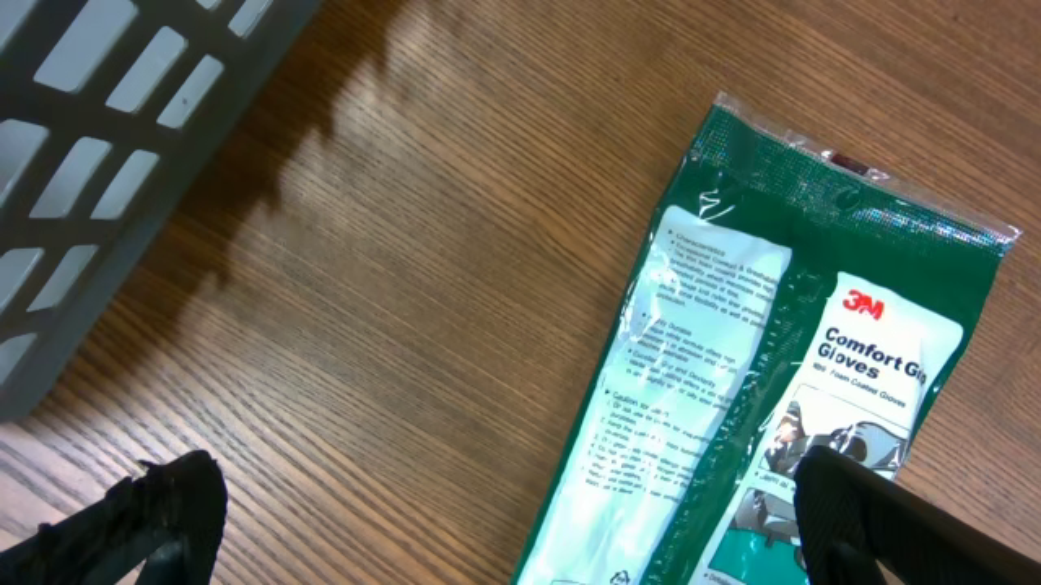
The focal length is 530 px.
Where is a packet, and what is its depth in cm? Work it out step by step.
Position in the image: (810, 278)
Endpoints: (610, 334), (898, 467)
Size in the image = √((898 − 610)² + (467 − 334)²) = 317 px
Real size ≈ 12.8 cm
Distance = focal length × real size ÷ size in the image = 530 × 12.8 ÷ 317 = 21.4 cm
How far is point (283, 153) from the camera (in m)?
0.218
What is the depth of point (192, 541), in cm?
8.4
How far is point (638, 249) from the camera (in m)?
0.220
